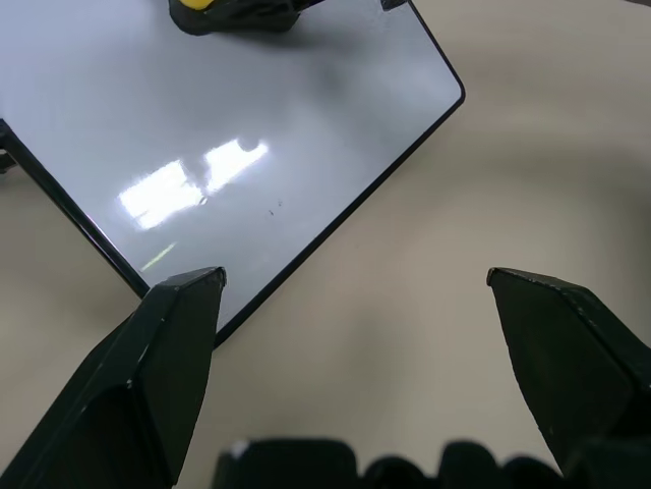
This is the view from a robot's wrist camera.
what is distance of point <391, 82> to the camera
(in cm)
26.2 centimetres or so.

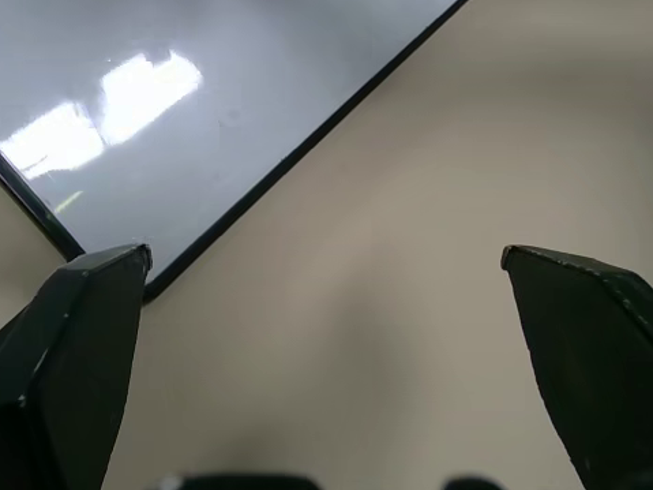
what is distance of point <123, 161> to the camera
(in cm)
16.3 centimetres or so.

